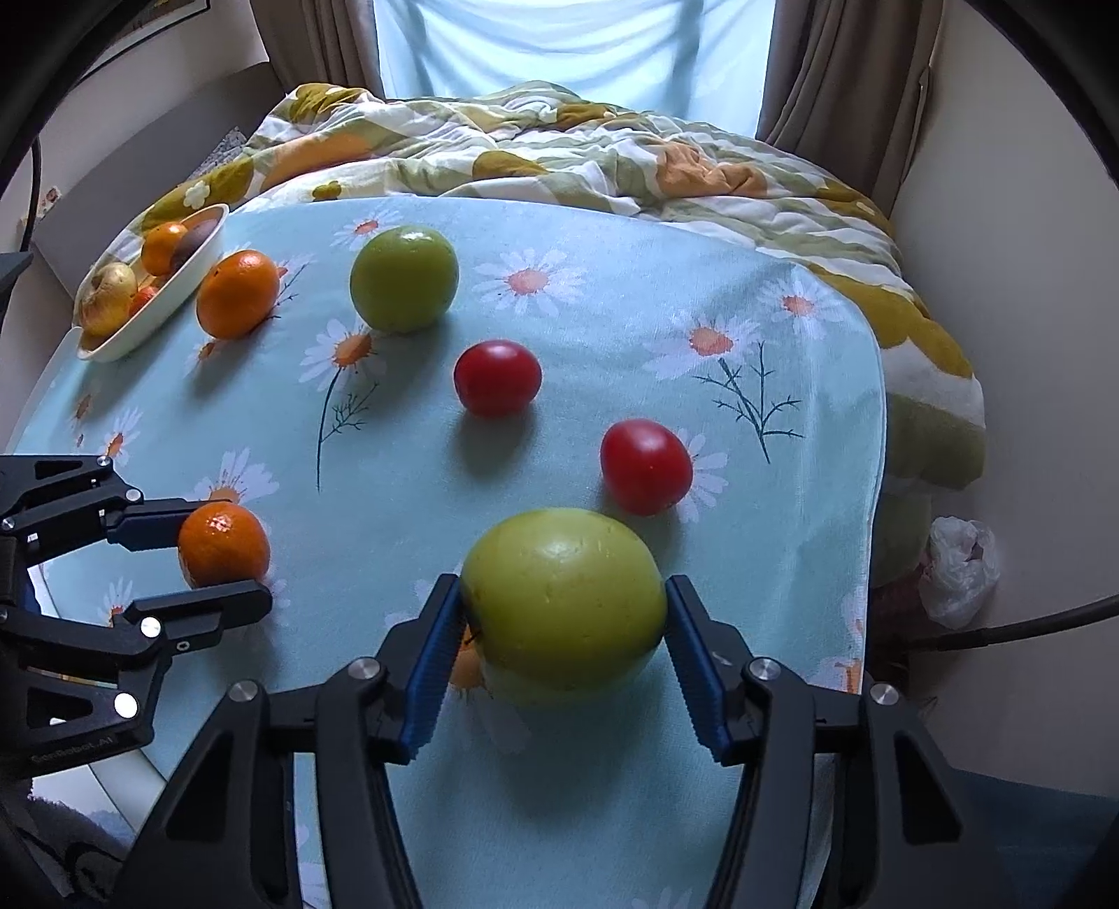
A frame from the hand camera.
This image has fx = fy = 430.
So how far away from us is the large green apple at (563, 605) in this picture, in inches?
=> Roughly 3.6 inches from the viewpoint.
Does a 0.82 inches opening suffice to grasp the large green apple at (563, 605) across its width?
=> no
